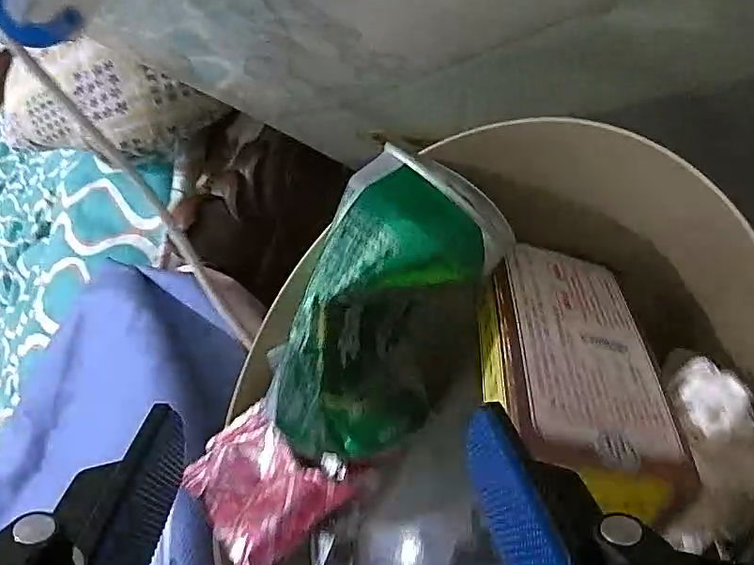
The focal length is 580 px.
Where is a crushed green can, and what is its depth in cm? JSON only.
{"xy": [381, 315], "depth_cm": 16.6}
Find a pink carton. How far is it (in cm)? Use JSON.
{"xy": [588, 372], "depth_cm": 14.1}
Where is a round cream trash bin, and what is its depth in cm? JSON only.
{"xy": [747, 278], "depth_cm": 11.6}
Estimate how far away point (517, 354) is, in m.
0.15
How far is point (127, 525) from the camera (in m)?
0.08
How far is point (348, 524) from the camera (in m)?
0.17
